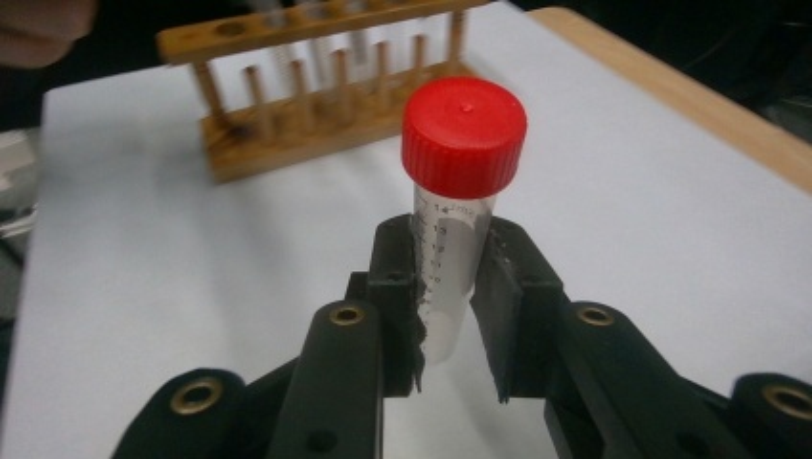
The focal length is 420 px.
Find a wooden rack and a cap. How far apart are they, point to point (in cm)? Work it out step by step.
Wooden rack: pixel (272, 134), depth ~ 30.4 cm
Cap: pixel (464, 117), depth ~ 6.0 cm
Difference across the image ~ 11.8 cm
Depth difference = 30.4 - 6.0 = 24.4 cm
Straight-line distance = sqrt(difference across the image**2 + depth difference**2) = sqrt(11.8**2 + 24.4**2) = 27.1 cm
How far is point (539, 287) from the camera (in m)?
0.07
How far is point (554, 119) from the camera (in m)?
0.36
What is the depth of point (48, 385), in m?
0.21
